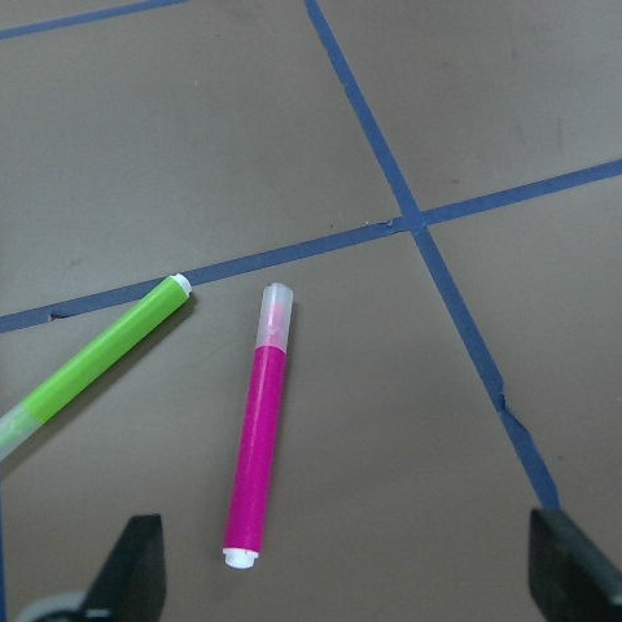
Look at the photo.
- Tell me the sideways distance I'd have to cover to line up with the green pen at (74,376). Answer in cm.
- Best guess: 11.8 centimeters to the left.
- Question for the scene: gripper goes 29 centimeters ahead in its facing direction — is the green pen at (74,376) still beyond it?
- No
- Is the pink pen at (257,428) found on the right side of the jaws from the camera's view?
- No
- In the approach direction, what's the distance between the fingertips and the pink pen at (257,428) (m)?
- About 0.113 meters along the axis.
